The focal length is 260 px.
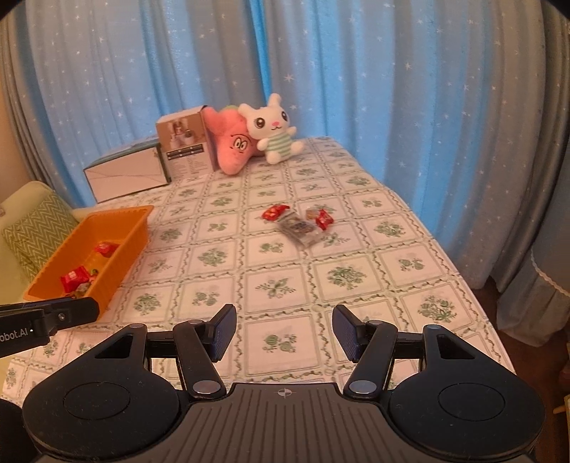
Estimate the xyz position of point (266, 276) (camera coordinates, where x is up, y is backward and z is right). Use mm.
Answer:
(-43, -383, -26)

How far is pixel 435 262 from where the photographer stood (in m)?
0.353

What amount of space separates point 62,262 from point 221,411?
57.3cm

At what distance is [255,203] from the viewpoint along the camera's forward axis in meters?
0.541

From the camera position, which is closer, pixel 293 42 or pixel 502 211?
pixel 293 42

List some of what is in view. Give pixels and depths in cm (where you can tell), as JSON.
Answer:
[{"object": "clear snack packet", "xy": [299, 228]}, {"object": "orange tray", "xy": [135, 231], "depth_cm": 41.7}, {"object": "green cushion", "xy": [39, 228]}, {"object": "red candy", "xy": [275, 212], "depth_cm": 49.0}]

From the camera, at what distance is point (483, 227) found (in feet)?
3.104

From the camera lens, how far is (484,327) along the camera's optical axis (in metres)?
0.254

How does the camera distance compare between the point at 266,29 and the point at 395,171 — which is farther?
the point at 395,171

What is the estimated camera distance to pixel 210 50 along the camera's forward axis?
2.309ft

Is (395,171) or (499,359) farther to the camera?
(395,171)

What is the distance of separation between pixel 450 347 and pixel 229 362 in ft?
0.862

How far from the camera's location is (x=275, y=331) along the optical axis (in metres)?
0.310

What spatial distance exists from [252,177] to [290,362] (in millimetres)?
480

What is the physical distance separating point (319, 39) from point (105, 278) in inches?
33.60

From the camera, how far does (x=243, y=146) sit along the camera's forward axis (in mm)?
678

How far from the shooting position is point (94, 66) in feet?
2.367

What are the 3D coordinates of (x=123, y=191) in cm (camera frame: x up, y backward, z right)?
(16.4, -68.2, -48.2)
